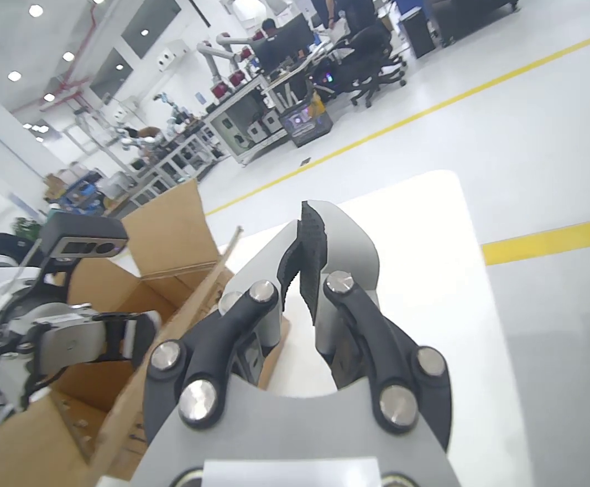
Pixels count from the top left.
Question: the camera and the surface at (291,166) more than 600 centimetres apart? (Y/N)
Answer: N

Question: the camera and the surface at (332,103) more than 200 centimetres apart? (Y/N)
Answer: Y

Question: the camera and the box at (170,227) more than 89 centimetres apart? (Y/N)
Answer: N

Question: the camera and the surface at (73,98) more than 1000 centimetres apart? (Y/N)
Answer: N

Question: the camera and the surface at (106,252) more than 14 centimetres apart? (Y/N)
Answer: Y

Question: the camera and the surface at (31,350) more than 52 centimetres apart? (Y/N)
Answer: N

